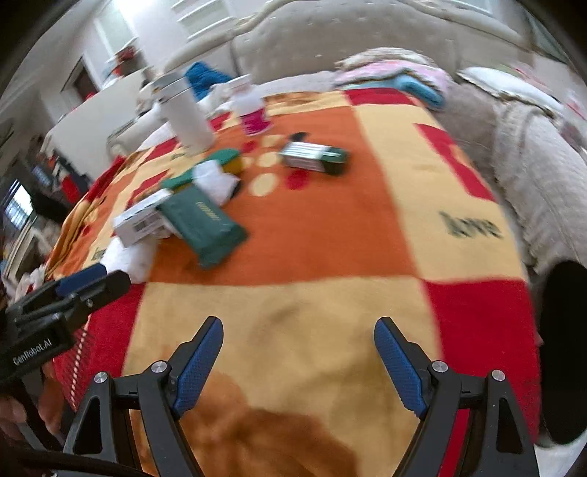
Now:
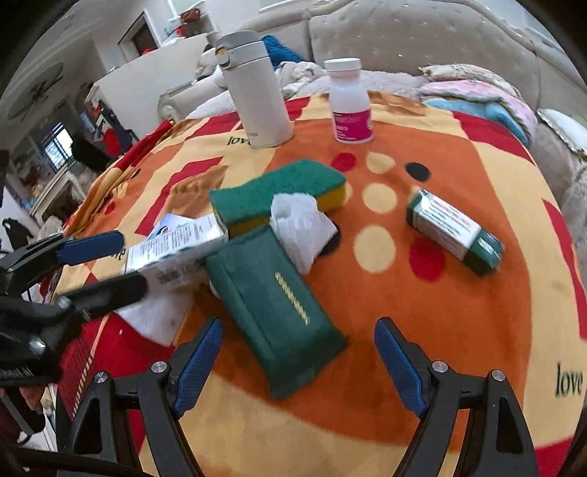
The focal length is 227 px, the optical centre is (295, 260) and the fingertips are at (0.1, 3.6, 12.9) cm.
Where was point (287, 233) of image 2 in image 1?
[203, 183]
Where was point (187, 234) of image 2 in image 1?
[148, 200]
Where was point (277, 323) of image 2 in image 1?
[198, 220]
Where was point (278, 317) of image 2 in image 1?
[199, 217]
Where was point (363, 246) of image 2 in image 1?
[255, 185]
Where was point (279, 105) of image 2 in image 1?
[203, 122]
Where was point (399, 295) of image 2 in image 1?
[277, 201]
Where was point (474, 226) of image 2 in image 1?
[324, 147]
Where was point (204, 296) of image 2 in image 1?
[165, 246]
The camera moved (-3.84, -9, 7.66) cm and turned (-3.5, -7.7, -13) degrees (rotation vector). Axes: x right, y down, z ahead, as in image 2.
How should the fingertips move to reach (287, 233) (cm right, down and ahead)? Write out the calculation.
In image 1: (203, 183)
Lens distortion: too large to triangulate
Depth ≈ 13.1 cm
Right of the camera = (x - centre x) × depth / focal length = (287 - 295) × 13.1 / 227 = -0.5 cm
Down from the camera = (y - centre y) × depth / focal length = (233 - 260) × 13.1 / 227 = -1.6 cm
From the fingertips = (right, down, depth) - fingertips = (-0.5, -1.6, 13.1) - (0.1, 3.6, 12.9) = (-0.6, -5.2, 0.2) cm
Is that point where the fingertips would close? no
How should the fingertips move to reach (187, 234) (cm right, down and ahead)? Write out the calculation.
In image 1: (148, 200)
Lens distortion: too large to triangulate
Depth ≈ 13.3 cm
Right of the camera ≈ -6.9 cm
Down from the camera ≈ -1.7 cm
From the fingertips = (right, down, depth) - fingertips = (-6.9, -1.7, 13.3) - (0.1, 3.6, 12.9) = (-7.0, -5.3, 0.4) cm
Is that point where the fingertips would close? no
